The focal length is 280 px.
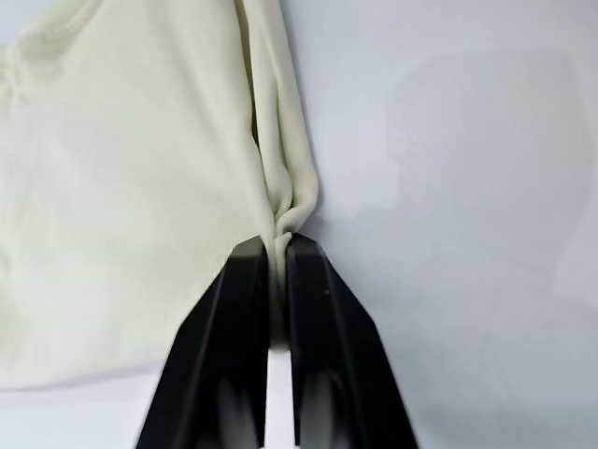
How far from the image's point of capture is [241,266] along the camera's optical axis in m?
0.07

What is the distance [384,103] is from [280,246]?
5.6 cm

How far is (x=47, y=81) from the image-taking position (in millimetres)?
159

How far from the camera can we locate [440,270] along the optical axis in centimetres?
8.4

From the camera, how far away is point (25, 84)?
164 millimetres

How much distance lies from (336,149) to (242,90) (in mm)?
38

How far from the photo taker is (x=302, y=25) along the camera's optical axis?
3.81 inches

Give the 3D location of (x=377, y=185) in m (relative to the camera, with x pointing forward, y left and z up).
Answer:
(0.090, -0.026, 0.017)

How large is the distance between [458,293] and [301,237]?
0.160 ft

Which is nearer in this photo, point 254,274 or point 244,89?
point 254,274

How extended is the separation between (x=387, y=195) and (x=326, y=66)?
0.05 meters

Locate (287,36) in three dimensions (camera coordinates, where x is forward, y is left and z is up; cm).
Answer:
(9.7, 0.4, 6.9)

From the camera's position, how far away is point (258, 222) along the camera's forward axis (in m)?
0.09

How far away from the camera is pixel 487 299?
0.08 metres

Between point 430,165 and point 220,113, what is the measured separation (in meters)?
0.07

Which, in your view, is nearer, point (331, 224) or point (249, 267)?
point (249, 267)

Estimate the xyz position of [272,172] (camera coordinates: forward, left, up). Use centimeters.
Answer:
(9.1, 0.8, 2.1)

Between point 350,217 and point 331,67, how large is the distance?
0.05 metres

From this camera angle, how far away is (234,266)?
71mm

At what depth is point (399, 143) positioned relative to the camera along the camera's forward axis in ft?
0.29
